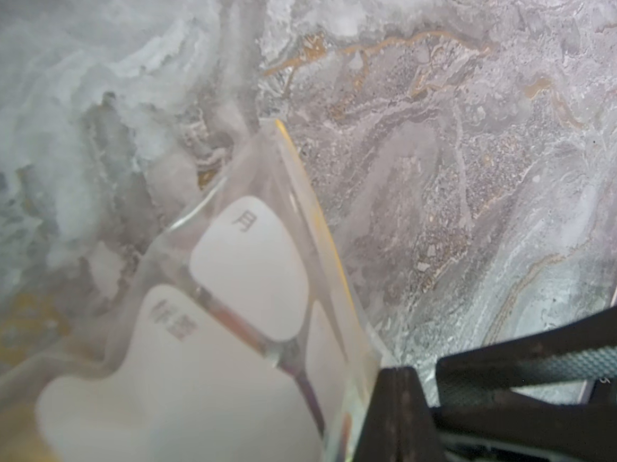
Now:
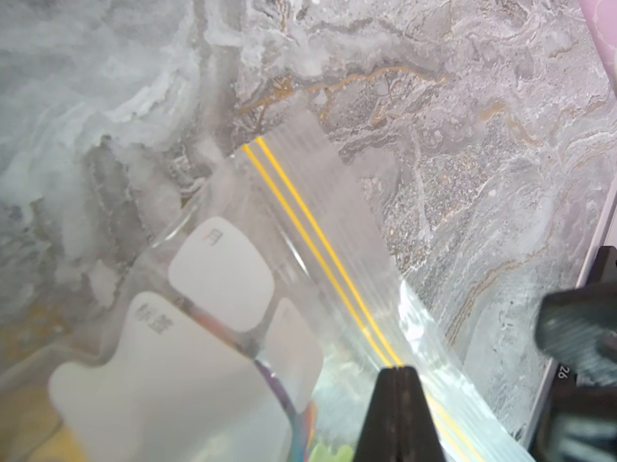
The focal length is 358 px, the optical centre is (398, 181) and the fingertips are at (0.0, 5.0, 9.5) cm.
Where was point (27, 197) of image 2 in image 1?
[12, 163]
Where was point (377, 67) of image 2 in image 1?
[418, 31]
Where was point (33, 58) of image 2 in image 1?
out of view
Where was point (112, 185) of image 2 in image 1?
[117, 153]
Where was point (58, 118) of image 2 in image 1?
[51, 69]
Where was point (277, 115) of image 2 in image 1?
[307, 79]
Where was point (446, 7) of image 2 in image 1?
out of view
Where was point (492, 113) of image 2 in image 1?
[537, 90]
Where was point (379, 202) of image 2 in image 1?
[417, 184]
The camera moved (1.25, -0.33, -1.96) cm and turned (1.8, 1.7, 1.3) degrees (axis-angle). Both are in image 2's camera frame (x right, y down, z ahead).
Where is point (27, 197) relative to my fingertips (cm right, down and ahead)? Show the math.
In image 1: (12, 163)
Lens distortion: small
With the camera's turn undone = (12, 163) rotated by (-1.8, -1.7, -1.3) degrees = (-12, 183)
Parallax in x = -12 - 27 = -39 px
Pixels from centre = -12 - 398 = -410 px
Depth = (focal length * move right - pixels from centre * move ahead) / parallax = (358 * 1.25 - (-410) * (-1.96)) / (-39) = (447.5 - 803.6) / (-39) = -356.1 / (-39) = 9.1 cm
Right of the camera = (x - centre x) * depth / focal length = (27 - 398) * 9.1 / 358 = -9.4 cm
Down from the camera = (y - centre y) * depth / focal length = (197 - 181) * 9.1 / 358 = 0.4 cm
Offset = (right, down, depth) - fingertips = (-9.4, 0.4, 9.1) - (0.0, 5.0, 9.5) = (-9.4, -4.6, -0.4) cm
Would closing now pinch that exact spot? no
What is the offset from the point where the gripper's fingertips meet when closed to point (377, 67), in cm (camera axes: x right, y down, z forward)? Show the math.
In image 1: (418, 31)
Lens distortion: small
With the camera's turn undone = (418, 31) rotated by (-1.8, -1.7, -1.3) degrees = (404, 44)
Parallax in x = 404 - 377 = 27 px
Pixels from centre = 404 - 398 = 6 px
Depth = (focal length * move right - pixels from centre * move ahead) / parallax = (358 * 1.25 - 6 * (-1.96)) / 27 = (447.5 - (-11.76)) / 27 = 459.26 / 27 = 17.0 cm
Right of the camera: about -1.0 cm
Down from the camera: about -5.1 cm
Offset = (right, down, depth) - fingertips = (-1.0, -5.1, 17.0) - (0.0, 5.0, 9.5) = (-1.0, -10.1, 7.5) cm
Would closing now pinch that exact spot? no
